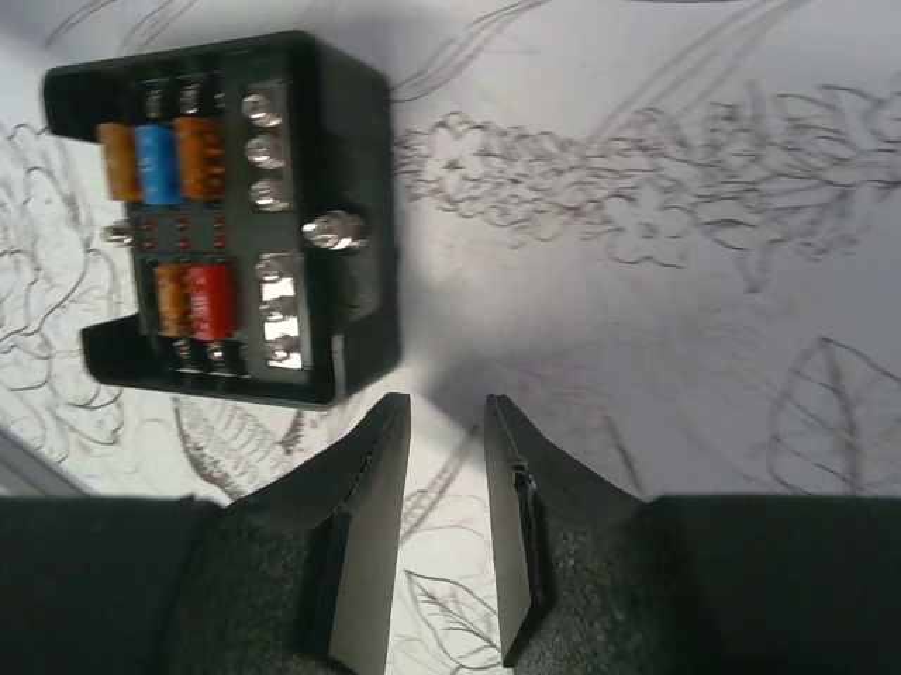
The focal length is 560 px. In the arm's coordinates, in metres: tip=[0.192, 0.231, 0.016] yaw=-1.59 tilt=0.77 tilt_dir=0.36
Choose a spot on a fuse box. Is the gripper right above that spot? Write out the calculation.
Fuse box: at (245, 148)
Where the gripper would land: (447, 397)
Gap right in the picture ≈ -0.042 m
Gap up in the picture ≈ 0.067 m
Picture right, in the arm's axes = (cos(yaw), sin(yaw)) = (cos(-1.59), sin(-1.59)) = (-0.019, -1.000)
Picture up, in the arm's axes = (-sin(yaw), cos(yaw)) = (1.000, -0.019)
Move = gap right · picture right + gap up · picture up = -0.042 · (-0.019, -1.000) + 0.067 · (1.000, -0.019) = (0.068, 0.041) m
Target = tip + move = (0.192, 0.231) + (0.068, 0.041) = (0.260, 0.272) m
Distance to move = √(0.068² + 0.041²) = 0.079 m
Lined up (within 0.02 m)? 0.079 ≥ 0.02, so no
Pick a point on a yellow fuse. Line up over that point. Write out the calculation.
Yellow fuse: at (117, 137)
Where the gripper would land: (447, 397)
Gap right in the picture ≈ -0.076 m
Gap up in the picture ≈ 0.072 m
Picture right, in the arm's axes = (cos(yaw), sin(yaw)) = (cos(-1.59), sin(-1.59)) = (-0.019, -1.000)
Picture up, in the arm's axes = (-sin(yaw), cos(yaw)) = (1.000, -0.019)
Move = gap right · picture right + gap up · picture up = -0.076 · (-0.019, -1.000) + 0.072 · (1.000, -0.019) = (0.073, 0.075) m
Target = tip + move = (0.192, 0.231) + (0.073, 0.075) = (0.265, 0.306) m
Distance to move = √(0.073² + 0.075²) = 0.105 m
Lined up already (within 0.02 m)? 0.105 ≥ 0.02, so no
